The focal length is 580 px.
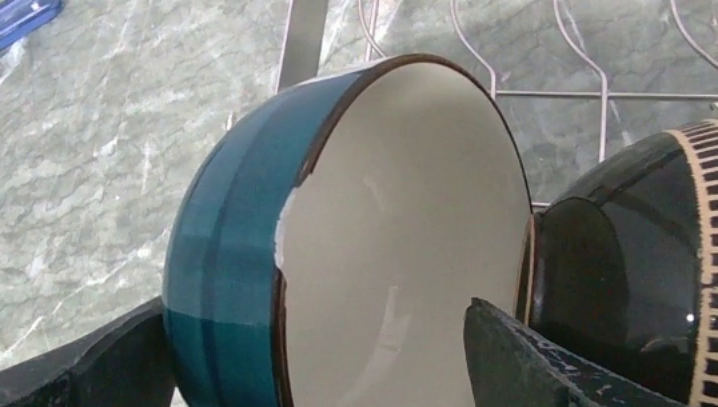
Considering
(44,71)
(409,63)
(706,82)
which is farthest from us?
(44,71)

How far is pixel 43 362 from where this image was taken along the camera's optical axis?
0.304 feet

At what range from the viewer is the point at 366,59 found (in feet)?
0.936

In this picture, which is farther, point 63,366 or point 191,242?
point 191,242

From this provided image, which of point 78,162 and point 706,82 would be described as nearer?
point 706,82

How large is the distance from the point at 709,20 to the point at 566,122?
70 millimetres

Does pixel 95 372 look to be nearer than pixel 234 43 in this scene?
Yes

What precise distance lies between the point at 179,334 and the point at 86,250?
0.221 metres

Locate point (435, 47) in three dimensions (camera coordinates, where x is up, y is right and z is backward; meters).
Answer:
(0.073, 0.036, -0.278)

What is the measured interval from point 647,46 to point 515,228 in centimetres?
13.8

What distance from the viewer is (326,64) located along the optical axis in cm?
29.2

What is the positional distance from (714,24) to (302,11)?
17.0 centimetres

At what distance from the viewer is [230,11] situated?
0.317 meters

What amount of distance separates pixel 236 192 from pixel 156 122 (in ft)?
0.729

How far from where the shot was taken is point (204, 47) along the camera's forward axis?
31.6 cm

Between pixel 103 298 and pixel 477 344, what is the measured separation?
0.233 m

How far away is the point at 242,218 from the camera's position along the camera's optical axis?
0.360 feet

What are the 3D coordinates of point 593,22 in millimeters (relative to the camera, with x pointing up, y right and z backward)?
(79, 103, -260)

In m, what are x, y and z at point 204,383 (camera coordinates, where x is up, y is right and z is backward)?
(-0.037, -0.031, -0.114)

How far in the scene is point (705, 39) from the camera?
245 mm

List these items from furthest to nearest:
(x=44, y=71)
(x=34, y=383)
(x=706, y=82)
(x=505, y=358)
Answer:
(x=44, y=71), (x=706, y=82), (x=505, y=358), (x=34, y=383)

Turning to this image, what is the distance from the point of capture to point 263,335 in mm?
102

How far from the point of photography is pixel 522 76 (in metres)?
0.263
